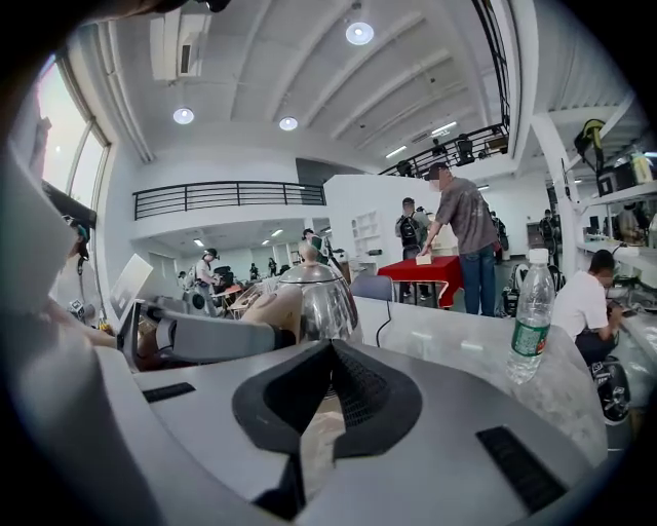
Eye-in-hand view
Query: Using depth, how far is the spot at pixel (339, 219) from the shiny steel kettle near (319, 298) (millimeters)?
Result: 4773 mm
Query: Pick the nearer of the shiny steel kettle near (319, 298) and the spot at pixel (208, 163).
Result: the shiny steel kettle near (319, 298)
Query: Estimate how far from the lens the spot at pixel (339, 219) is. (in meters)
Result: 4.737 m
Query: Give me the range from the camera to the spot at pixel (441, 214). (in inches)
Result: 46.1 in
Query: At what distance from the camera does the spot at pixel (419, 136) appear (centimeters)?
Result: 490.6 cm
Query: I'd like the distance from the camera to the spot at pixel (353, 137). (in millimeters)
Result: 5346 mm
